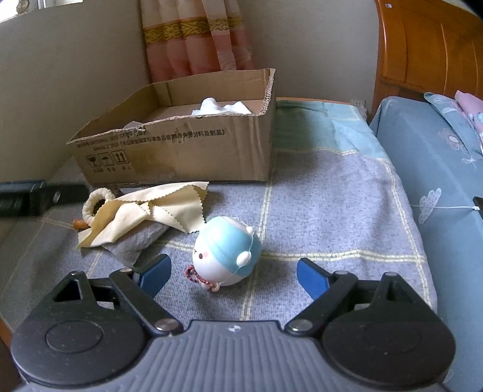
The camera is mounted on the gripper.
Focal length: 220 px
Prompt: How much distance separates the camera from the round white-and-blue plush toy at (226, 251)? Give it in centimeters. Just the number.
Response: 12.6

Prompt: Is the grey cloth at (135, 244) more distant from the camera than 8 cm? Return a boolean.
Response: true

Prompt: What distance separates the yellow cloth at (144, 210) from the camera? Give it in centimeters. Just the number.
Response: 19.5

